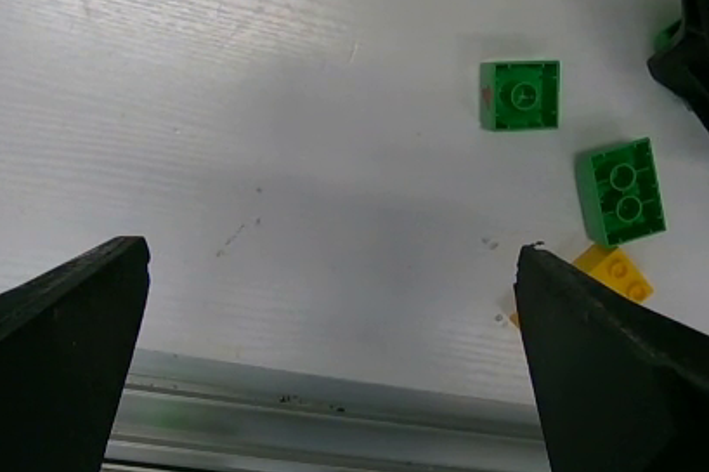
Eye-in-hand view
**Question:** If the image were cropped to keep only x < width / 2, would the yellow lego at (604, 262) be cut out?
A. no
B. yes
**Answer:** B. yes

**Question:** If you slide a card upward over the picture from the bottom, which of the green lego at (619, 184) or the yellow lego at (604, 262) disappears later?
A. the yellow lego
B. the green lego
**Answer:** B. the green lego

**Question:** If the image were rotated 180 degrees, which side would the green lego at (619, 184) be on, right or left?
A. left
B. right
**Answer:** A. left

